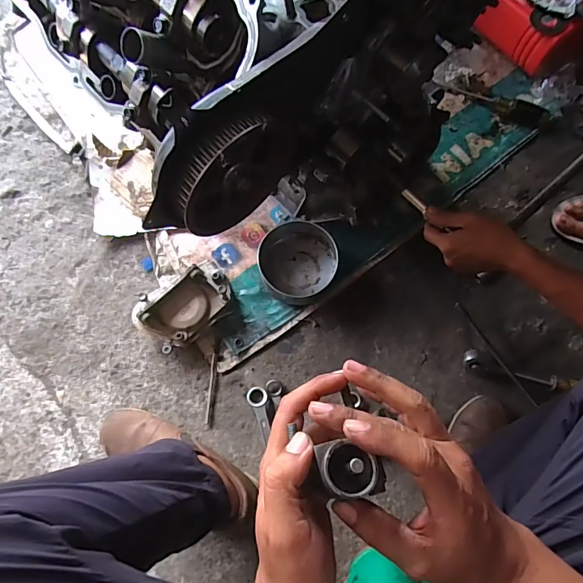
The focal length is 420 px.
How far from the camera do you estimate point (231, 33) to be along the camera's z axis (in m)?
0.356

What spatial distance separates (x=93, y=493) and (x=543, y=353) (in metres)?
0.735

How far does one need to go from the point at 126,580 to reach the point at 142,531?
0.319ft

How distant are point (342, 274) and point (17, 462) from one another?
64.4 cm

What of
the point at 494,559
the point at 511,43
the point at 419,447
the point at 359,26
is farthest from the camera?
the point at 511,43

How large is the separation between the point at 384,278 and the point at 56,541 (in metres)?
0.636

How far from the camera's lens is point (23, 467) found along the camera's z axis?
0.694m

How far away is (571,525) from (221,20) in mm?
499

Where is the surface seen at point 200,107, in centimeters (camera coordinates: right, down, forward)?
(-6.7, -13.5, 30.8)

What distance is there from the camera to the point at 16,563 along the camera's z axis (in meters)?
0.262

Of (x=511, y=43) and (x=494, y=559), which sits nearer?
(x=494, y=559)

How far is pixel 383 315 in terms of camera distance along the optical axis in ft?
2.553

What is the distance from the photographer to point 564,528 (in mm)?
342

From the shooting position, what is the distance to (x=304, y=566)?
240 mm

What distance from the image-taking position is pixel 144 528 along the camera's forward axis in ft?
1.331

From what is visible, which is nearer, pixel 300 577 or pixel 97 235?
pixel 300 577

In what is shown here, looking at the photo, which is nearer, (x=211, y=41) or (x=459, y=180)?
(x=211, y=41)

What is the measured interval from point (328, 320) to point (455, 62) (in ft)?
2.042

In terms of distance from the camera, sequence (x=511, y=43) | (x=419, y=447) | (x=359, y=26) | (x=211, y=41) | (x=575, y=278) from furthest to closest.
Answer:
(x=511, y=43)
(x=575, y=278)
(x=359, y=26)
(x=211, y=41)
(x=419, y=447)

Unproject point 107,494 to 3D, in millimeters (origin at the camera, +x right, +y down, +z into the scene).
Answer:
(-171, 189, 390)

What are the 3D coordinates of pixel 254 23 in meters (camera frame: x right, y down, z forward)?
(-0.029, -0.209, 0.327)

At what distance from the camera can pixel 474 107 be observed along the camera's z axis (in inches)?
33.81

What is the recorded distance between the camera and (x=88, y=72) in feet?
1.423
